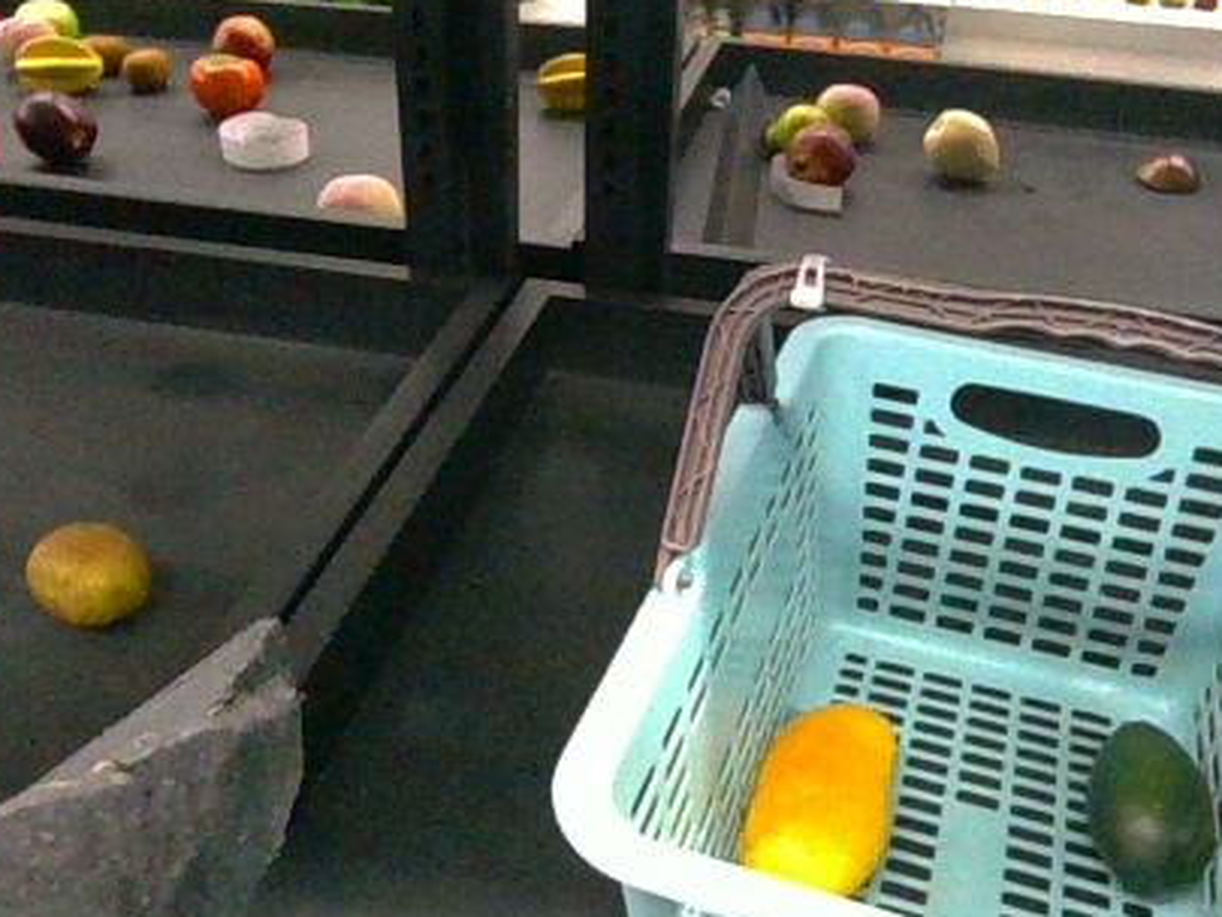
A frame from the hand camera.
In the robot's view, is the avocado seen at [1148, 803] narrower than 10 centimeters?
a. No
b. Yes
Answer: b
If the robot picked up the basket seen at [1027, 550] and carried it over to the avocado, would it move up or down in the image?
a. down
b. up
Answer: a
